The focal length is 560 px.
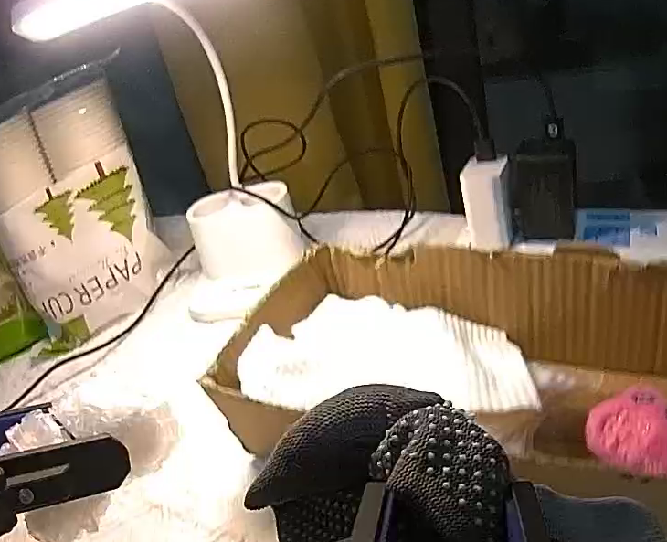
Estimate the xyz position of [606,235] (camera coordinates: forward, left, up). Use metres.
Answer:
(0.369, -0.192, 0.030)

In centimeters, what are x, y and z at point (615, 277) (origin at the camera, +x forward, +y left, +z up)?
(25.9, -14.1, -0.1)

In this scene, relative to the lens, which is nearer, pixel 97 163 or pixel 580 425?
pixel 580 425

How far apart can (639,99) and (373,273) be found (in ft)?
1.988

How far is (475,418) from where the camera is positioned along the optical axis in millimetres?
223

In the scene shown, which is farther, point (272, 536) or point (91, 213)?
point (91, 213)

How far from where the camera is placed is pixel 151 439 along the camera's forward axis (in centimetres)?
18.5

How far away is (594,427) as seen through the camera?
220 mm

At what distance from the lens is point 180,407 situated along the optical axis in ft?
1.205

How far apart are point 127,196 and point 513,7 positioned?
56.1cm

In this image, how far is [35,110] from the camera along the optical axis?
42.0cm

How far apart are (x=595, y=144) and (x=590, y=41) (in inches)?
6.33

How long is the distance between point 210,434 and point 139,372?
11.3 cm

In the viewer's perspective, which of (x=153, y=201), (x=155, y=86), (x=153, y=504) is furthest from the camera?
(x=153, y=201)

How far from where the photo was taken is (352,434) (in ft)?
0.431

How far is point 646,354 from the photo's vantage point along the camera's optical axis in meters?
0.265

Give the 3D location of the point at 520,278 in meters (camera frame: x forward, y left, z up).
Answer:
(0.291, -0.100, -0.003)

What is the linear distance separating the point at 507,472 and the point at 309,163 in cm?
54.6

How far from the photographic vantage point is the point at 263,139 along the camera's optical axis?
60.6 centimetres

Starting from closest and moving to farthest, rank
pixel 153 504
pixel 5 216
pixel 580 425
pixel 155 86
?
1. pixel 580 425
2. pixel 153 504
3. pixel 5 216
4. pixel 155 86

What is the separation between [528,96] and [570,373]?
0.578 meters

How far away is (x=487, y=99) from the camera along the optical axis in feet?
2.536

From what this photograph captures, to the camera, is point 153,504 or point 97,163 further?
point 97,163
